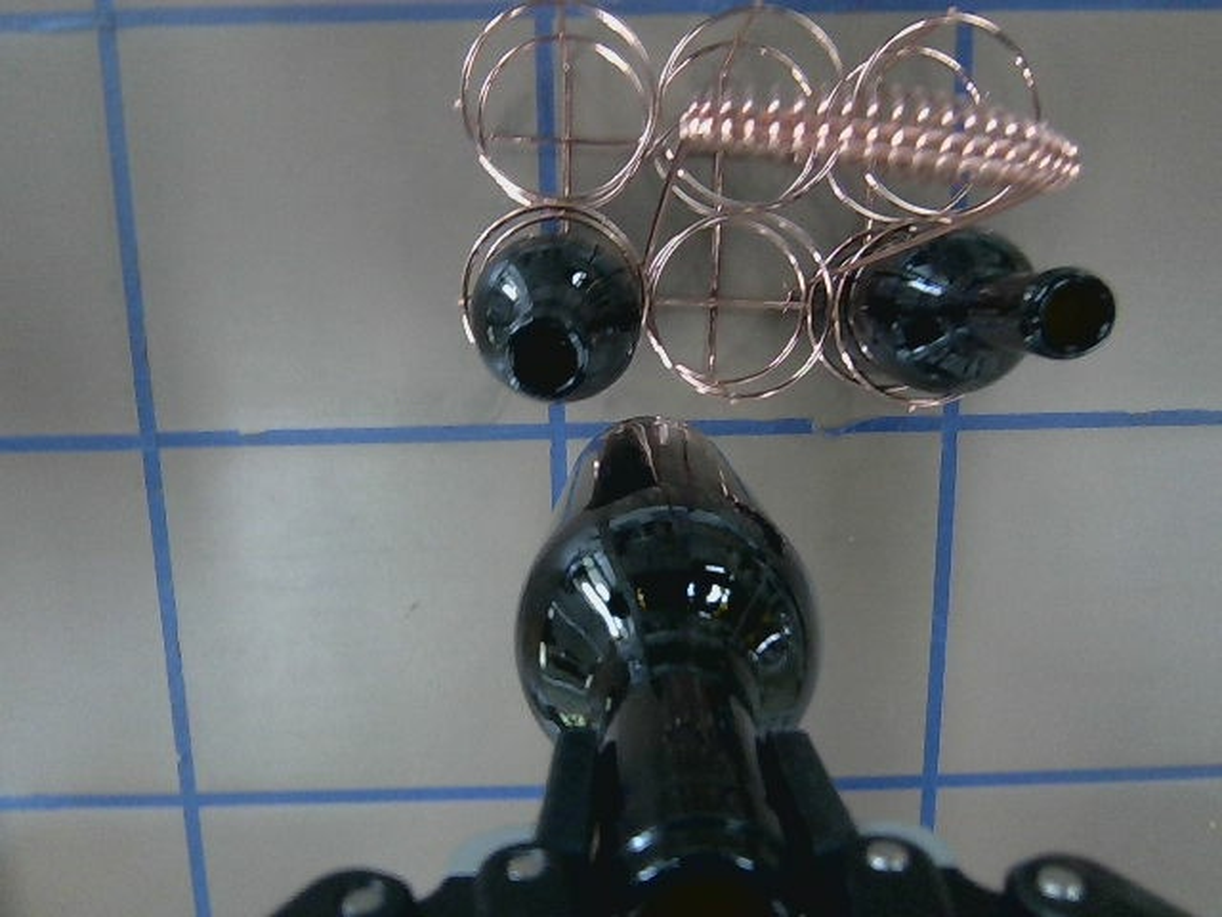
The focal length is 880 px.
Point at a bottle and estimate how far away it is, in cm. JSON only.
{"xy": [944, 316], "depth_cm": 34.4}
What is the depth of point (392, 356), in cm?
51.6
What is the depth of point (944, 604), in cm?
55.1
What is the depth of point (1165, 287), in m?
0.516
